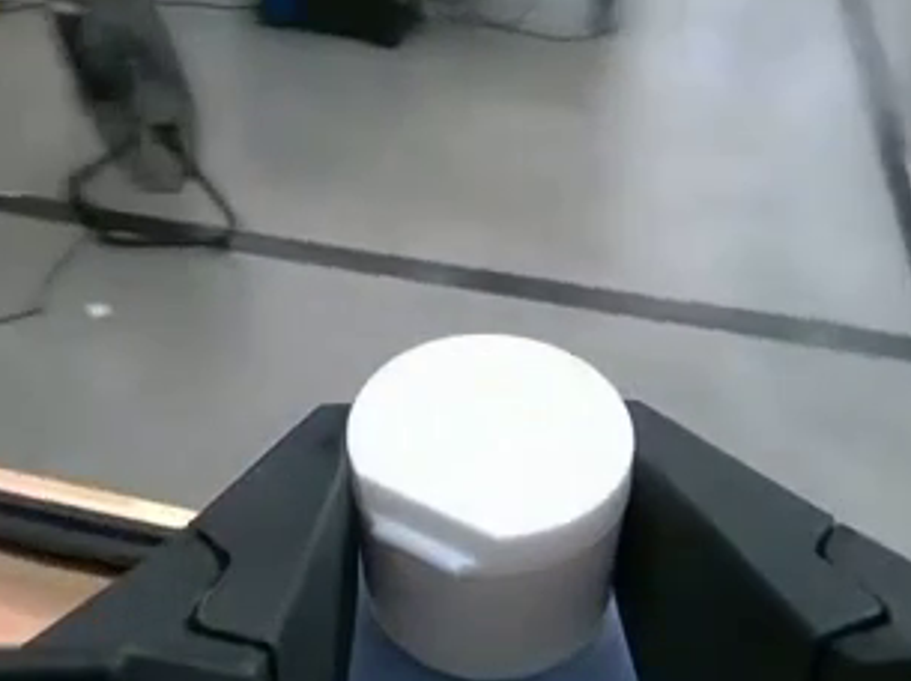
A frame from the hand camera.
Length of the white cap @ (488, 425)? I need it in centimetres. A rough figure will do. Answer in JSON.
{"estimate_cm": 3}
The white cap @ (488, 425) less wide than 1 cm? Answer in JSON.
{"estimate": false}
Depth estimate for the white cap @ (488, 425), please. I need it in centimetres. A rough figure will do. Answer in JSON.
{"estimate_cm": 9}
